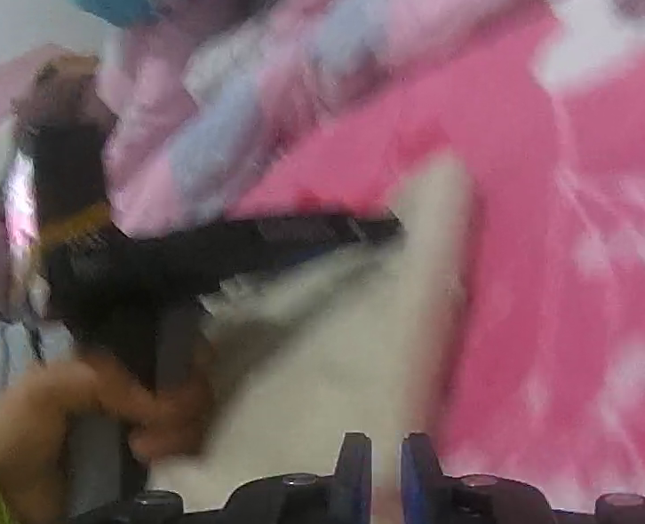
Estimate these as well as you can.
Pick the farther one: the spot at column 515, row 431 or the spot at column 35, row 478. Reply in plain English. In this photo, of the spot at column 515, row 431 and the spot at column 35, row 478, the more distant one is the spot at column 35, row 478.
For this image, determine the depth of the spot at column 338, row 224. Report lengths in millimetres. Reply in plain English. Measured from the camera, the spot at column 338, row 224 is 285 mm away.
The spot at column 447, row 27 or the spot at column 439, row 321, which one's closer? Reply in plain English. Weighing the spot at column 439, row 321 against the spot at column 447, row 27 for camera distance, the nearer is the spot at column 439, row 321.
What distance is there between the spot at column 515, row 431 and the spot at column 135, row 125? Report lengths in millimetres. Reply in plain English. A string stretched from the spot at column 515, row 431 to the spot at column 135, row 125 would measure 898 mm.
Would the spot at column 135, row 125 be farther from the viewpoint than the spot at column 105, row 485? Yes
